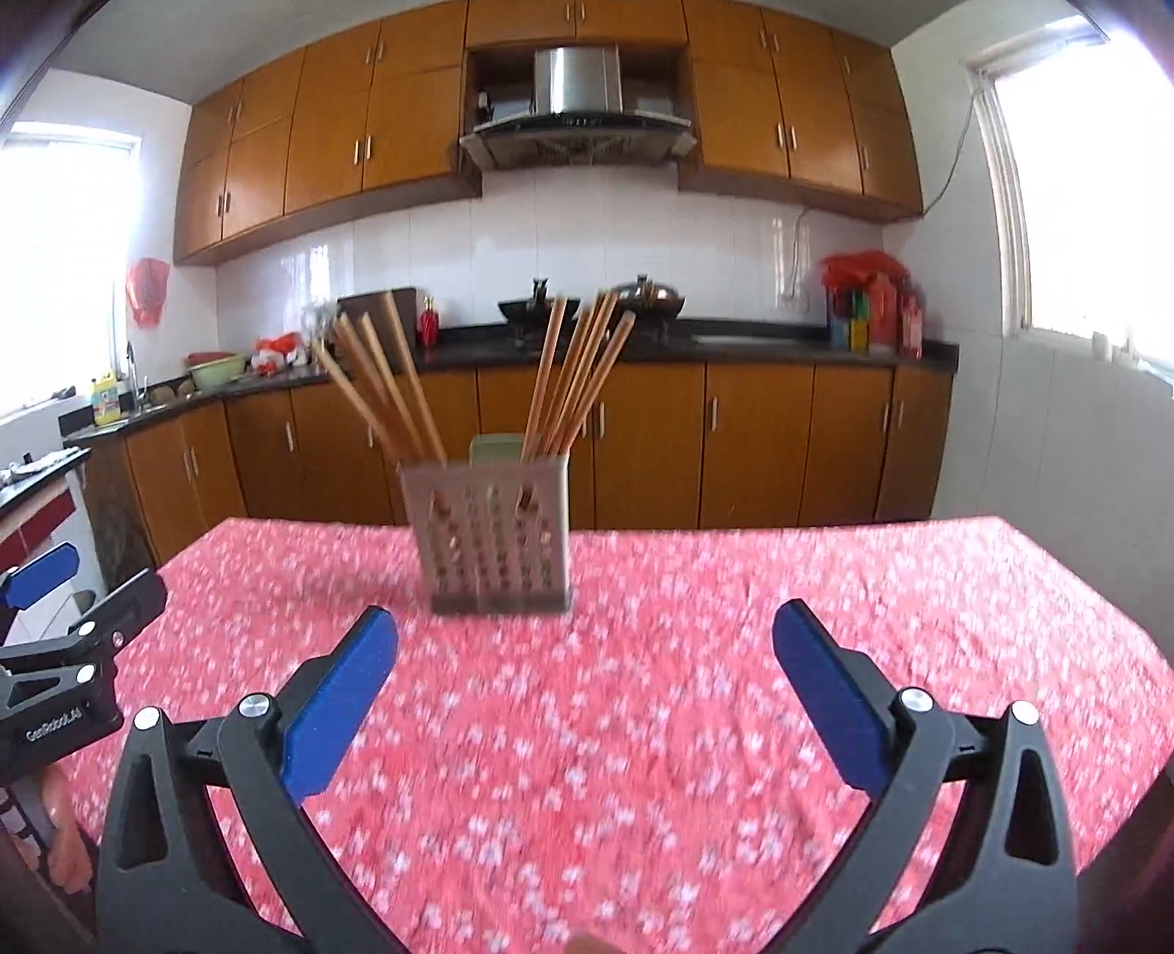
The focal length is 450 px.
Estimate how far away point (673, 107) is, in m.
1.56
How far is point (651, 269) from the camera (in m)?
1.87
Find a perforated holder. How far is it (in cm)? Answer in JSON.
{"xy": [486, 525], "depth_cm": 35.3}
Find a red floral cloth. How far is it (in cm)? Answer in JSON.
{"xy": [621, 770], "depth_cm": 23.2}
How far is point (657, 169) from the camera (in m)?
1.71
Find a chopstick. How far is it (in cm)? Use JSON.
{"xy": [532, 439], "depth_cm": 32.7}
